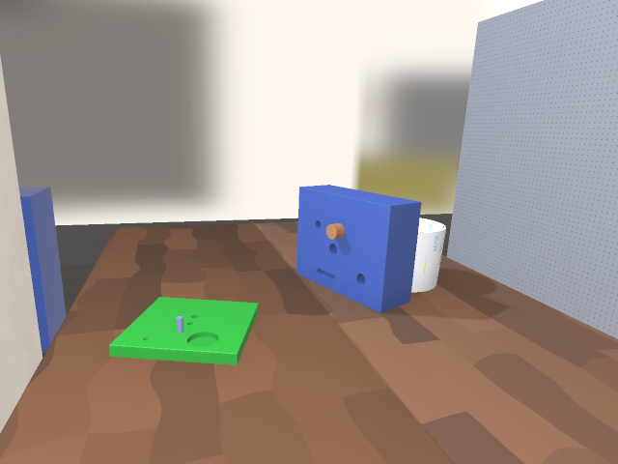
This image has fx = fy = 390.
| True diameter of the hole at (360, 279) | 15mm |
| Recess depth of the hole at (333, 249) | 10mm |
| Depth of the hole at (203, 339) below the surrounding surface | 5mm |
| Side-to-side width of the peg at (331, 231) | 19mm |
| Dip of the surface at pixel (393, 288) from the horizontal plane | 90 degrees |
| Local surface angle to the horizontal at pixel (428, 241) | 88 degrees |
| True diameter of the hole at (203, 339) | 30mm |
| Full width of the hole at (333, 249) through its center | 16mm |
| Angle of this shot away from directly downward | 76 degrees |
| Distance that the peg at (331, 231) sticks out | 14mm |
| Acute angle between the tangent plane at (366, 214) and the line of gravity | 0 degrees |
